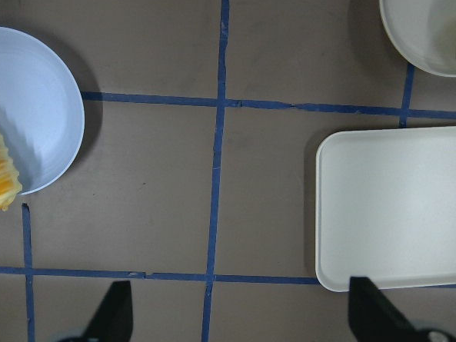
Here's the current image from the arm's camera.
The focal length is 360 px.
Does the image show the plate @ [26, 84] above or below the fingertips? above
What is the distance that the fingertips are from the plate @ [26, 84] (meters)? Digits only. 0.397
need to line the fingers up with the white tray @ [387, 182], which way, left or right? right
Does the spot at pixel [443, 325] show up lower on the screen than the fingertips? yes
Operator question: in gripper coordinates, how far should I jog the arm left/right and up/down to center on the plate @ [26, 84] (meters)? left: 0.241, up: 0.122
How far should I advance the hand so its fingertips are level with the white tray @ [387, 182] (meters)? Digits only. 0.315
